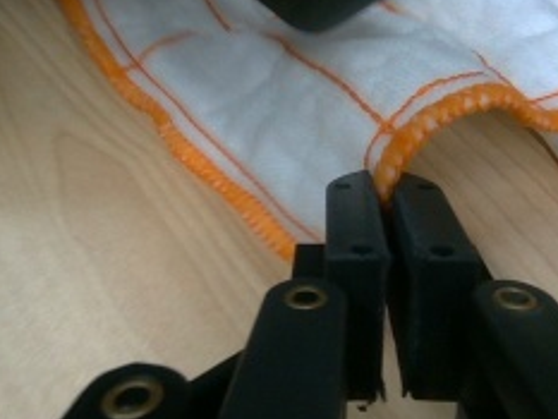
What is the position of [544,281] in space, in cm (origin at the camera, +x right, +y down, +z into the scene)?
(7.4, 2.0, 13.9)

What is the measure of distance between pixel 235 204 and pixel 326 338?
9.0 cm

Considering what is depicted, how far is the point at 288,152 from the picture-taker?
0.425 ft

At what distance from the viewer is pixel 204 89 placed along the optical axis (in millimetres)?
162

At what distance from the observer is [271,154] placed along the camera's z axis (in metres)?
0.135

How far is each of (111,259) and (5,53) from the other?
0.085 m

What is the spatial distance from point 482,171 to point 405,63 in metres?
0.064

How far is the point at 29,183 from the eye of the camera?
0.160 metres

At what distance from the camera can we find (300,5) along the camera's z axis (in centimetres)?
9.6

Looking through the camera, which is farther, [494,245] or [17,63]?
[17,63]

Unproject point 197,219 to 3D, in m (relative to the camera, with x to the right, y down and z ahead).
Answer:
(-0.023, 0.003, 0.152)

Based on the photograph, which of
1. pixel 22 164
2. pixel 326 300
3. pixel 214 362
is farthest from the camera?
pixel 22 164

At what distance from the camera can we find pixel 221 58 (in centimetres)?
16.4

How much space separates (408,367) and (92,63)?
0.147 m

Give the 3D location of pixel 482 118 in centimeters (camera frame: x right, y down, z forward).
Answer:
(6.5, -2.9, 16.0)

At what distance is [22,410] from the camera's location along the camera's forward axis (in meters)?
0.136

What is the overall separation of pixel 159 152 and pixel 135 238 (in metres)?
0.028

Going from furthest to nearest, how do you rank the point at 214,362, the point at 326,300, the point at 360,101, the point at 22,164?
1. the point at 22,164
2. the point at 214,362
3. the point at 360,101
4. the point at 326,300

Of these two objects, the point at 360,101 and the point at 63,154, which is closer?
the point at 360,101

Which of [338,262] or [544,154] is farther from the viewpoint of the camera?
[544,154]

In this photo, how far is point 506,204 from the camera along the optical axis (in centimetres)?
14.8

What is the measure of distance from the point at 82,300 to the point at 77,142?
5.0cm

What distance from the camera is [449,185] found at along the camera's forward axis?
15.2 cm
